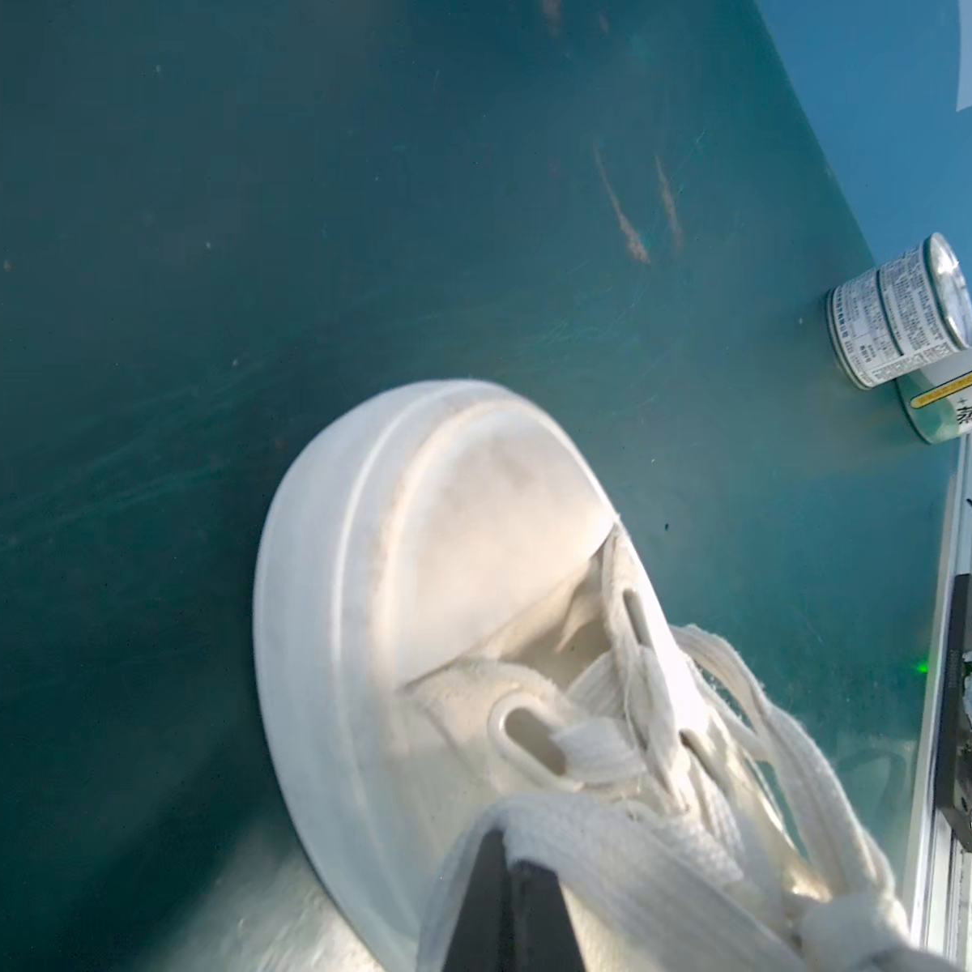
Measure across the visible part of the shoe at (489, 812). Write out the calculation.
True size ~ 10.6 cm
Endpoints: (349, 921), (715, 637)
Size in the image = sqrt((715 - 349)**2 + (921 - 637)**2) = 463 px
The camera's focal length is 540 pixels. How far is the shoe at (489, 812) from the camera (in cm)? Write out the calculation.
Distance = focal length * true size / size in the image = 540 * 10.6 / 463 = 12.4 cm
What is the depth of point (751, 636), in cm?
24.5
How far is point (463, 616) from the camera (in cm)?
12.3
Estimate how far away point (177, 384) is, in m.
0.124
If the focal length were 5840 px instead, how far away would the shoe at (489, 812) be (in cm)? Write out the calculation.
Distance = focal length * true size / size in the image = 5840 * 10.6 / 463 = 133.7 cm
